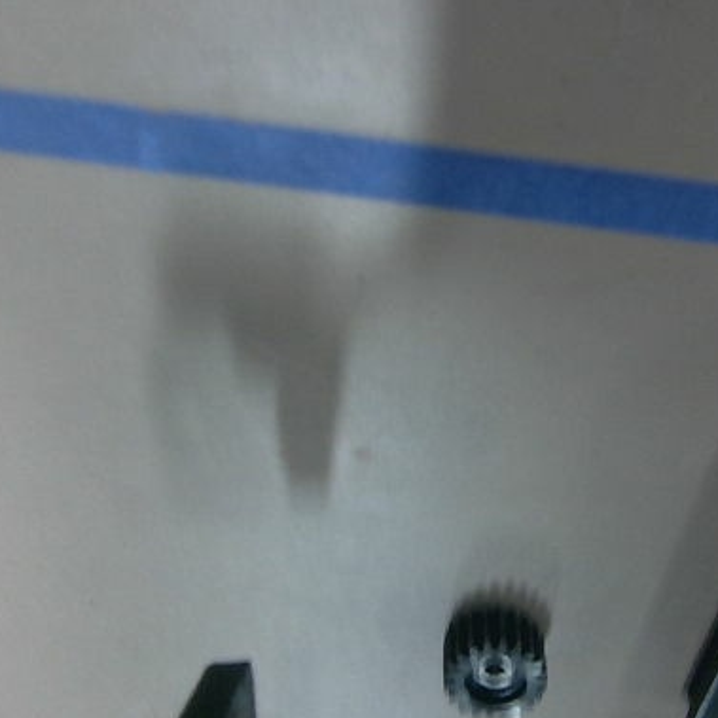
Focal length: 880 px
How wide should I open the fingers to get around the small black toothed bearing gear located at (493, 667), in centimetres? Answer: 2.1cm
